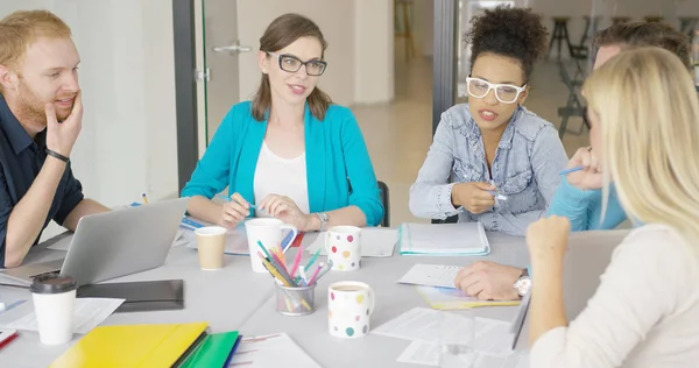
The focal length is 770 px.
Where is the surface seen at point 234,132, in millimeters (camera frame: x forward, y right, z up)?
(2682, -398, 180)

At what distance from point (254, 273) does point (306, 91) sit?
893mm

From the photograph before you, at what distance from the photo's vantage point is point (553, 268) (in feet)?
4.03

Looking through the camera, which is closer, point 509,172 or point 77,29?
point 509,172

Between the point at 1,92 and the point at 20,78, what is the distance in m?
0.07

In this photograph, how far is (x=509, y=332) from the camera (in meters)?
1.32

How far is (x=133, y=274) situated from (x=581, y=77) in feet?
8.35

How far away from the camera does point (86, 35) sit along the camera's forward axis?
14.3 feet

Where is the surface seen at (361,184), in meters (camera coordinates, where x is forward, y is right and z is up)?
(2.63, 0.04, 0.00)

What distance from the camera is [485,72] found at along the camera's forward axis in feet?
7.84

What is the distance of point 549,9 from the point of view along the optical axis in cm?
358

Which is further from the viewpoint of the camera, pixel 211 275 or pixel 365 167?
pixel 365 167

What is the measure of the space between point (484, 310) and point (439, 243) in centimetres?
49

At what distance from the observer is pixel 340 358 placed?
1356 millimetres

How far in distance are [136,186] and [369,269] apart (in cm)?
306

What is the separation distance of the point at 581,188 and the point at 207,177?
131cm

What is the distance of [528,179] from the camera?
2441 millimetres

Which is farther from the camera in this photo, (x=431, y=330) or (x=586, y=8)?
(x=586, y=8)

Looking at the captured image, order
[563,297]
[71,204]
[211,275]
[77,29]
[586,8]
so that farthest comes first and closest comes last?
[77,29], [586,8], [71,204], [211,275], [563,297]

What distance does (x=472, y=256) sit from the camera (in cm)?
201

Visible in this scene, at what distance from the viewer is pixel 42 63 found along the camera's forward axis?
209 cm

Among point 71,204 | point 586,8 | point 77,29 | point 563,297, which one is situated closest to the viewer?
point 563,297

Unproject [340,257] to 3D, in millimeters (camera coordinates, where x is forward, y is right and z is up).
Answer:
(1882, -21, -180)
